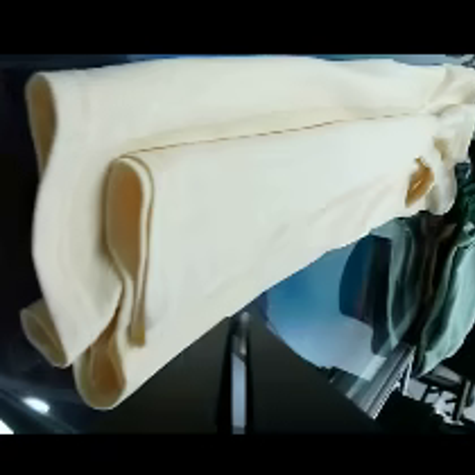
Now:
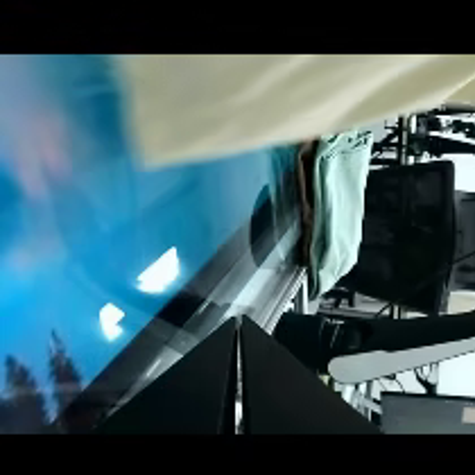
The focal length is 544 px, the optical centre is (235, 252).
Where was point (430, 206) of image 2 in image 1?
out of view
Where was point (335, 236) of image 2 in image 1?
[452, 323]
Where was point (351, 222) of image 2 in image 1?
[469, 311]
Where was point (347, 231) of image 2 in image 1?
[463, 319]
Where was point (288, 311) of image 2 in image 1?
[395, 390]
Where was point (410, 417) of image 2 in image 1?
out of view
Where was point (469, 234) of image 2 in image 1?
out of view
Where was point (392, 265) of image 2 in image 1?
out of view
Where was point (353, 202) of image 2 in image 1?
out of view
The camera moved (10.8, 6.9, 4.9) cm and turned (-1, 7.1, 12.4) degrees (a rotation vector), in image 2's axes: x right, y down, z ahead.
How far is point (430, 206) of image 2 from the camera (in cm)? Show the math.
Match in image 1: out of view, so can't triangulate
Depth by eye ≈ 173.0 cm
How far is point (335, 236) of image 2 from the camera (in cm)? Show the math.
Match in image 1: (452, 323)
Lens distortion: small
Without the rotation = (452, 323) rotated by (1, -7.1, -12.4) degrees = (386, 272)
Shift in x = 386 - 335 = 51 px
Pixels from centre = 386 - 235 = 151 px
Depth = (focal length · move right - pixels from centre · move ahead) / shift = (544 · 10.8 - 151 · 4.9) / 51 = (5875.2 - 739.9) / 51 = 5135.3 / 51 = 100.7 cm
